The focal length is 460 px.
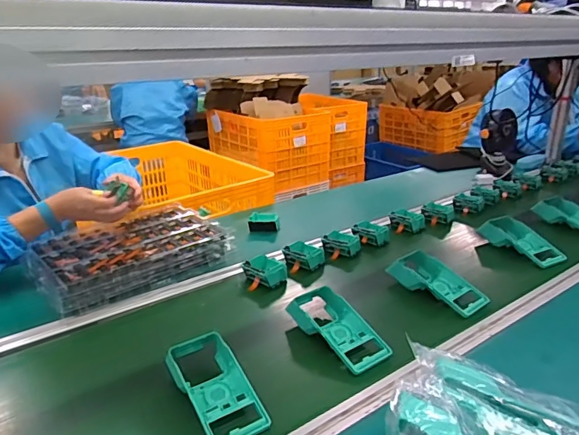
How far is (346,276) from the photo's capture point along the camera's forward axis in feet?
3.27

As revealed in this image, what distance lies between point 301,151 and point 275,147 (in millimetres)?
164

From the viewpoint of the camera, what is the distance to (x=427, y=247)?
119.7cm

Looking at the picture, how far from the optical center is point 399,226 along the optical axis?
3.985ft

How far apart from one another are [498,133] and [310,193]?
49.46 inches

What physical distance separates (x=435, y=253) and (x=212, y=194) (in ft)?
2.02

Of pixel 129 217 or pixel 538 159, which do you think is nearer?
pixel 129 217

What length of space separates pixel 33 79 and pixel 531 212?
1368 millimetres

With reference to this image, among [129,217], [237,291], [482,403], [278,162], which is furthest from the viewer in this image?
[278,162]

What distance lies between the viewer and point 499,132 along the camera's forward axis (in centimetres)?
160.7

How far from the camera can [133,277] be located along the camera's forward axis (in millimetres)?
890

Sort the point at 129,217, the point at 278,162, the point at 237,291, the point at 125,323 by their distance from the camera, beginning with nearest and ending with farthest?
the point at 125,323 < the point at 237,291 < the point at 129,217 < the point at 278,162

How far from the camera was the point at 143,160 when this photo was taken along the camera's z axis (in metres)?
1.95

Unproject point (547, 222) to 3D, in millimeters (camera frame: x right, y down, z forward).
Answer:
(705, 13, 1258)

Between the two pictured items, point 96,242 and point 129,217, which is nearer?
point 96,242

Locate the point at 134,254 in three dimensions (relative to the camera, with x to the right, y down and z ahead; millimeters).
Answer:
(-310, 74, 925)

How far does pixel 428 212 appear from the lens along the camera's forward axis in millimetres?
1264

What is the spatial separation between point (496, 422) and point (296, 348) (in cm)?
33.2

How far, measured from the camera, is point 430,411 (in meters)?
0.51

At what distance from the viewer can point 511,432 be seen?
1.577 ft

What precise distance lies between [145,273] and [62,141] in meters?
0.52

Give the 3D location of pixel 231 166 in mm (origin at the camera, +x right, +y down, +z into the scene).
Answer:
(-208, -181, 1639)

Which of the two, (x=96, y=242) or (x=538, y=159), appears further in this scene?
(x=538, y=159)
